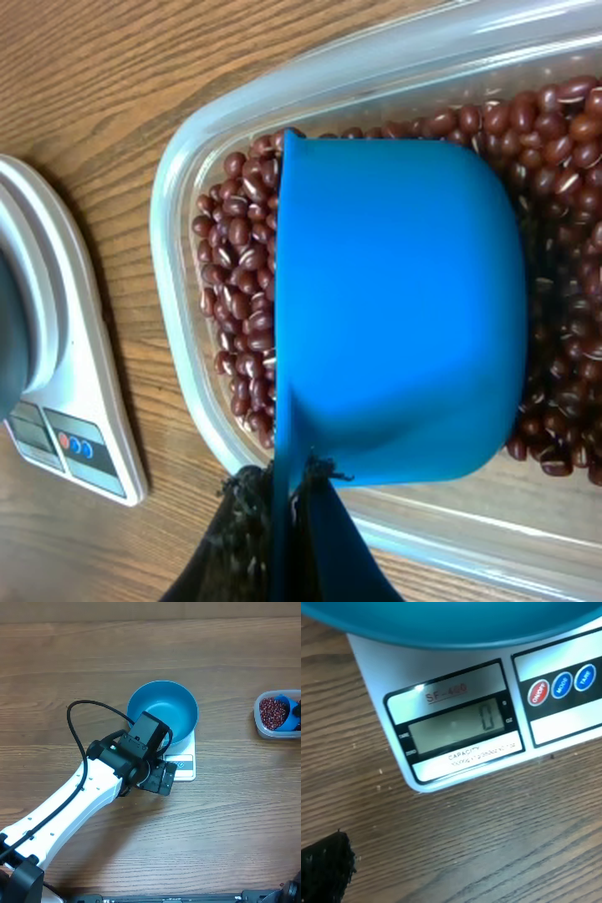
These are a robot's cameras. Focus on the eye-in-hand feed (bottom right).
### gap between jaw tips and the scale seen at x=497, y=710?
3.3 inches

